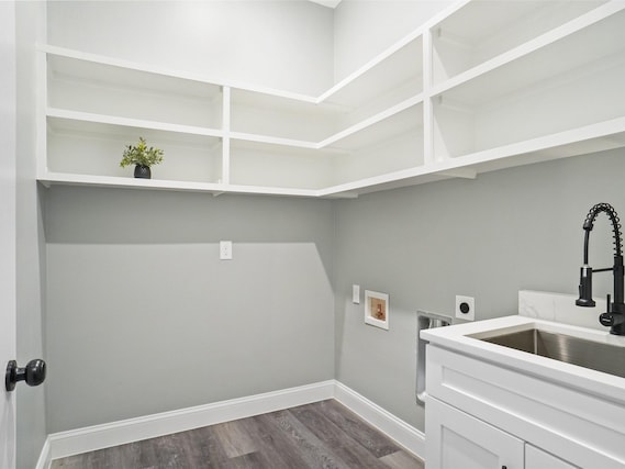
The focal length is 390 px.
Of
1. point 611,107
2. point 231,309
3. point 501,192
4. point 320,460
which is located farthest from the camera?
point 231,309

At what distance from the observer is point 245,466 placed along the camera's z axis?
2.06 m

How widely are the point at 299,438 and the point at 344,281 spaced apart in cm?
106

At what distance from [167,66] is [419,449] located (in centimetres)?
267

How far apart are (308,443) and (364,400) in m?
0.49

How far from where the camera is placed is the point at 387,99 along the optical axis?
2378 mm

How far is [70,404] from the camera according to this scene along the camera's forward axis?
2.19 meters

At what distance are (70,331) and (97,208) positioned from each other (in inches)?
27.2

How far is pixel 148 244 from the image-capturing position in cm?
238

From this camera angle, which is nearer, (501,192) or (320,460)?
(501,192)

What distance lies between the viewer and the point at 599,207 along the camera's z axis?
1.21 m

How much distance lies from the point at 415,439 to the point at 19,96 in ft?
7.95

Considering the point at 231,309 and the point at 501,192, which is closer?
the point at 501,192

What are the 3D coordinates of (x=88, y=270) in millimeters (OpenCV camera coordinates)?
(-1251, 202, 2228)

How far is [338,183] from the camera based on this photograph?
2896 millimetres

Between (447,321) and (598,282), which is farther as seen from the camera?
(447,321)

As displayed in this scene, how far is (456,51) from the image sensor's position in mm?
1751

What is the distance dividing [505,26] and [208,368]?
245 cm

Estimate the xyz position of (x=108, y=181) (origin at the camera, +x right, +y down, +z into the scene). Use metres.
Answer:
(-1.04, -0.27, 2.03)

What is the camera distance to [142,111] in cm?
236

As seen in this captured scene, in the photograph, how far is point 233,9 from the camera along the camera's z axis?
2.64 metres

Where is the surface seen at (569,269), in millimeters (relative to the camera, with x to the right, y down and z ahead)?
(971, 133, 1450)

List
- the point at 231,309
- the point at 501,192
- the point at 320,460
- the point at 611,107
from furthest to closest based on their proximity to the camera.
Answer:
the point at 231,309, the point at 320,460, the point at 501,192, the point at 611,107
